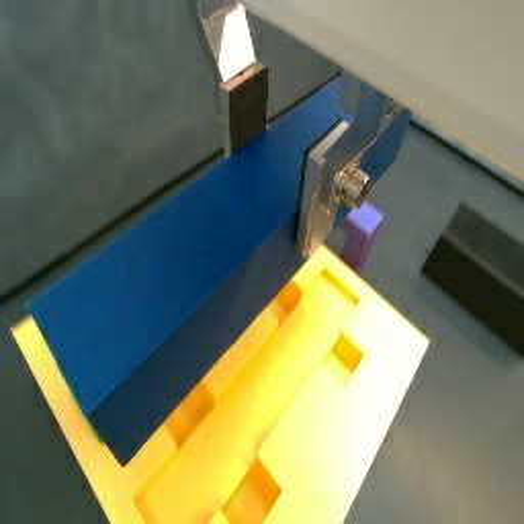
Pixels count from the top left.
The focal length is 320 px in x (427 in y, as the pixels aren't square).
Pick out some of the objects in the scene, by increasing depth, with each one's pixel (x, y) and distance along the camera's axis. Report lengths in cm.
yellow plastic tray: [291, 422]; 21.8 cm
purple plastic block: [361, 226]; 30.5 cm
black rectangular block: [473, 260]; 32.8 cm

